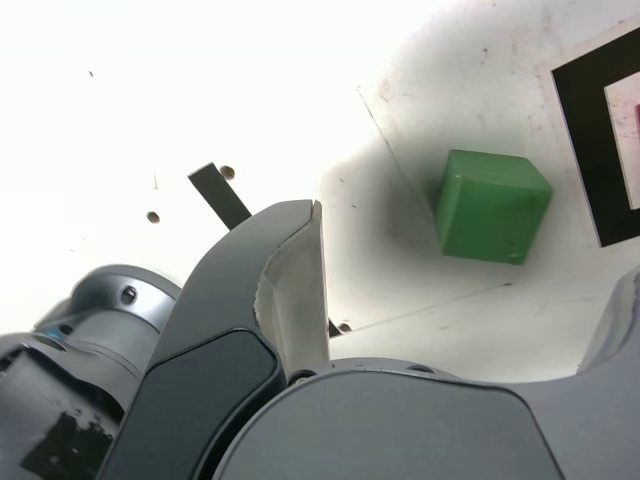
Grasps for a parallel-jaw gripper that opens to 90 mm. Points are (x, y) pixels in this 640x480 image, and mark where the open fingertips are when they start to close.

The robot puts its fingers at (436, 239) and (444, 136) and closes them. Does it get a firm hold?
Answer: Yes

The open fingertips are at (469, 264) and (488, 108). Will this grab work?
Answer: Yes

